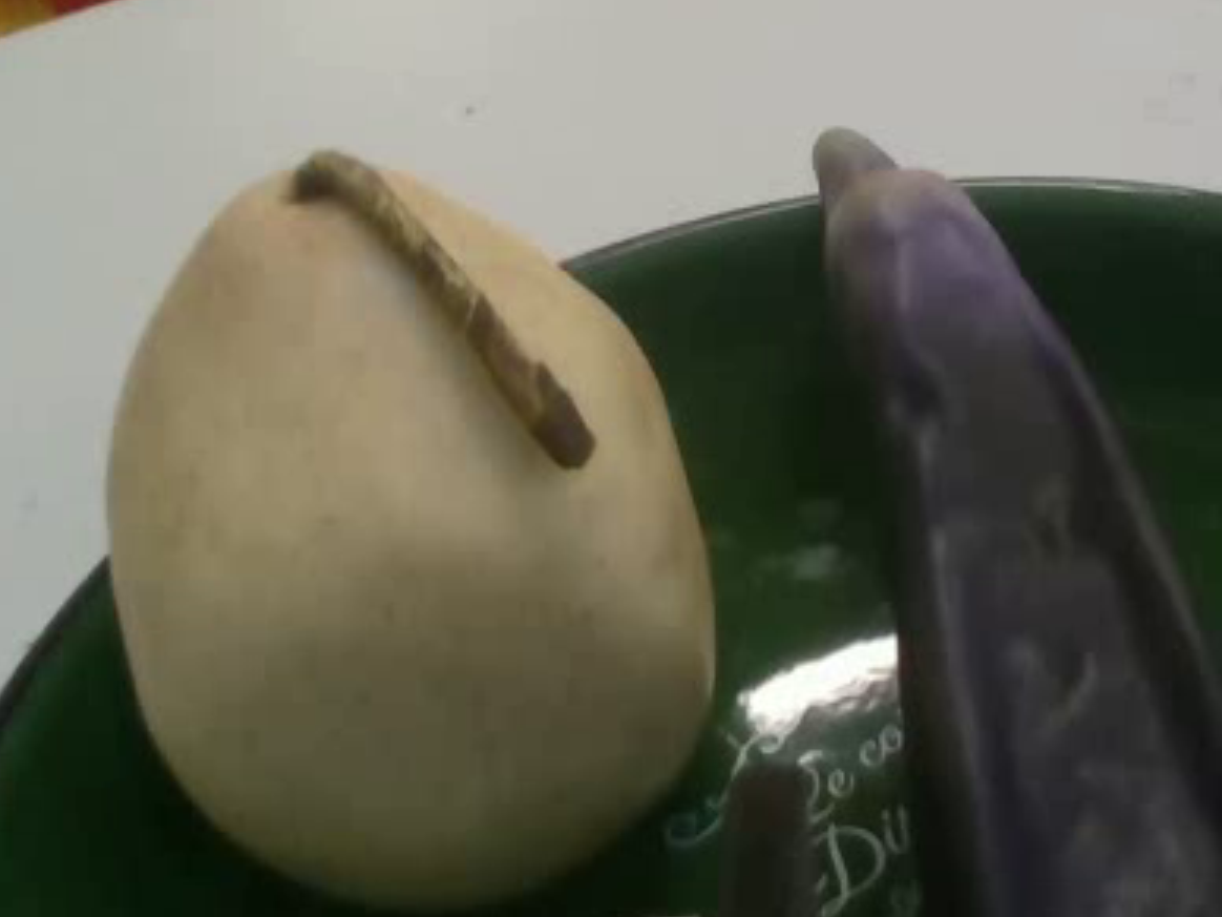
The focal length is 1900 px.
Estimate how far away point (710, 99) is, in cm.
40.7
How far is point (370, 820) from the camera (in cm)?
21.0
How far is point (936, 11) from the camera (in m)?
0.425
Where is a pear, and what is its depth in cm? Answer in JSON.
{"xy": [417, 606], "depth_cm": 19.8}
